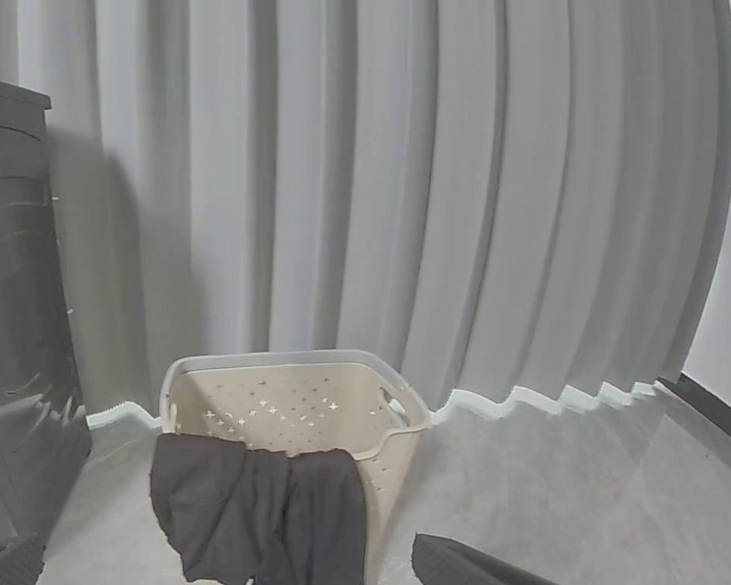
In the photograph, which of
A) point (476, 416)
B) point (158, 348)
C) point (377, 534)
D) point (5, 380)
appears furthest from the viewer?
point (476, 416)

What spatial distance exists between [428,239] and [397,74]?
0.41m

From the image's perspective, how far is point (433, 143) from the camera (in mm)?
1013

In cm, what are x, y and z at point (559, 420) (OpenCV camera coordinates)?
(67.2, 40.1, 132.2)

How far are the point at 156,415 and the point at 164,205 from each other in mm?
567

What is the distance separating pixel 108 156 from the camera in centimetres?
77.0

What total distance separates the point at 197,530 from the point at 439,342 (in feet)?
2.85

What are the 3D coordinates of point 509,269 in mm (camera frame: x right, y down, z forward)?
(416, -69, 1195)

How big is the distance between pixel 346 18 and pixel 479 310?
2.778ft

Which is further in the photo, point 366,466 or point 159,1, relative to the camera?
point 159,1

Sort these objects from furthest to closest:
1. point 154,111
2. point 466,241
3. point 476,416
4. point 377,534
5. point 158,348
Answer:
point 476,416
point 466,241
point 158,348
point 154,111
point 377,534

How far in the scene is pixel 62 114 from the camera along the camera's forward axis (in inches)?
26.42

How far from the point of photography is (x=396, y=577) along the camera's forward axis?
666 mm

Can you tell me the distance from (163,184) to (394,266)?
0.59 m

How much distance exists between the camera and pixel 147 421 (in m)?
0.95

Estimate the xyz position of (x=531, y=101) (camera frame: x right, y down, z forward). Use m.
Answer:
(0.468, -0.503, 1.062)

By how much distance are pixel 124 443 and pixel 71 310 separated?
0.39 meters

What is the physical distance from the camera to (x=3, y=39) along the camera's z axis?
22.99 inches

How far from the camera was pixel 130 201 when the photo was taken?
777mm

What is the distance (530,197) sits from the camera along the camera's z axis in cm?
113.3

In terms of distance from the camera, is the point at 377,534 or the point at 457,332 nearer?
the point at 377,534

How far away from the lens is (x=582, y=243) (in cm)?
122.0

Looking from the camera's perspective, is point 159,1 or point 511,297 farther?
point 511,297
